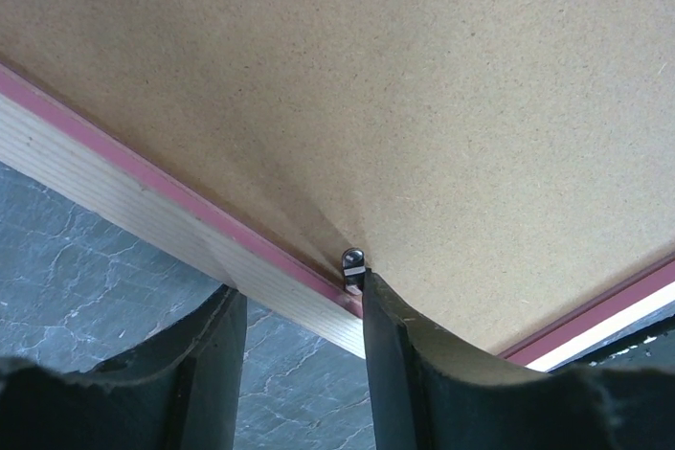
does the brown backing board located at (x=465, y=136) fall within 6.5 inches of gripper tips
yes
